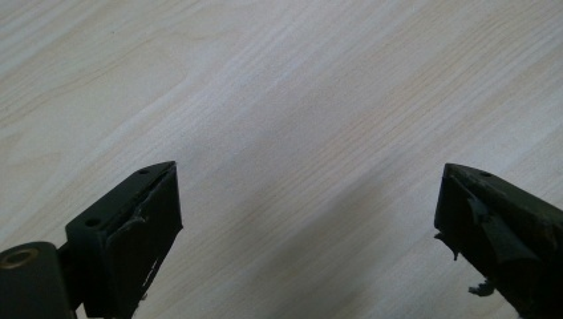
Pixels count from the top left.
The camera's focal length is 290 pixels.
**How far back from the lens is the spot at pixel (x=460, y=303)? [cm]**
Approx. 11.7 cm

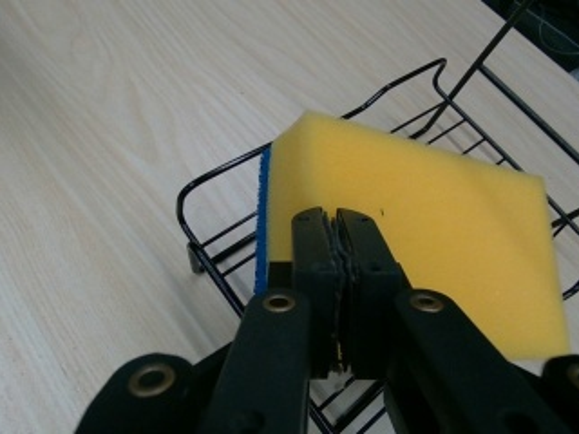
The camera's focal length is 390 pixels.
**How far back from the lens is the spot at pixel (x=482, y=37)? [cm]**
Approx. 36.0 cm

